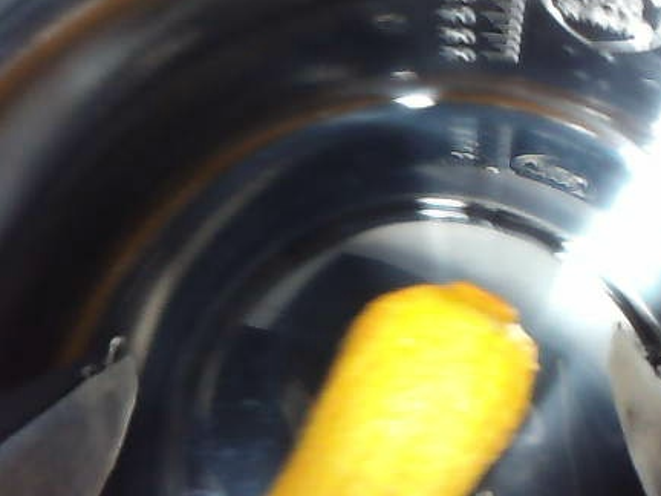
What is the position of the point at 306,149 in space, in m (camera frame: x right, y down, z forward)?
(-0.006, -0.026, 0.182)

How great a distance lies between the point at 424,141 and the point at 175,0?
76 mm

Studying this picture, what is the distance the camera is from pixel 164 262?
0.607 feet

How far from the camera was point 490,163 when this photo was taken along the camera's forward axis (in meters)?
0.18

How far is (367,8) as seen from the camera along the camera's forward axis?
0.468 ft

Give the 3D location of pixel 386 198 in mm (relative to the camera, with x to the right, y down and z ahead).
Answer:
(16, -15, 200)

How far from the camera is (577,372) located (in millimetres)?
186

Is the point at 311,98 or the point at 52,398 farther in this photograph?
the point at 311,98

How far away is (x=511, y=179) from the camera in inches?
7.38

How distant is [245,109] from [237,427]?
0.09m

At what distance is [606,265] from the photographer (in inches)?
7.36

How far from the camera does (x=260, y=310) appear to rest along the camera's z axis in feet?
0.67

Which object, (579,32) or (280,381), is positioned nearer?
(579,32)

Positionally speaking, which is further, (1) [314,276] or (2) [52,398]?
(1) [314,276]

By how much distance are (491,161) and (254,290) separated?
7.8 cm

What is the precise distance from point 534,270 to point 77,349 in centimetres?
12.4

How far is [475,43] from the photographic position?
0.15 m

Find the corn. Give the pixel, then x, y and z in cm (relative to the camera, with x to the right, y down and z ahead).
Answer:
[398,443], at (1.4, 3.9, 13.7)
